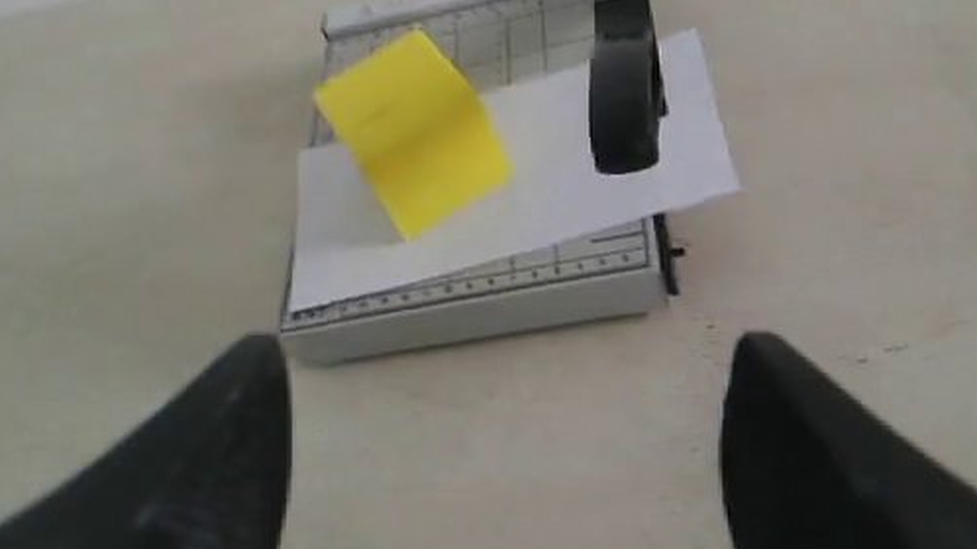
In the photo, does the paper at (405, 110) appear to the left of the hand? (Y/N) -> Y
Given the gripper's current pointing direction, how far ahead of the fingertips is the paper at (405, 110) (m)? A rough figure will do. -> 0.30 meters
